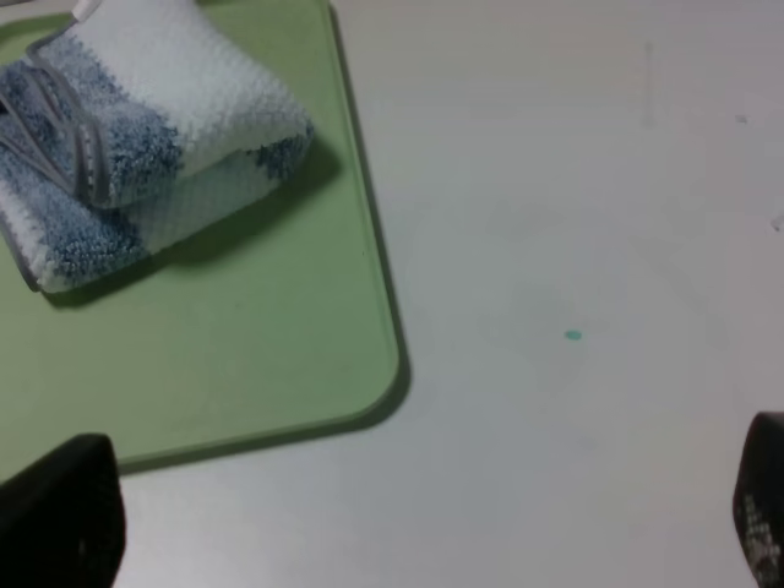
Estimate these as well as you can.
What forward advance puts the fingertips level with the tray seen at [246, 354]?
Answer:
25.3 cm
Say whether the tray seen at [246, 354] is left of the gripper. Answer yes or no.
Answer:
yes
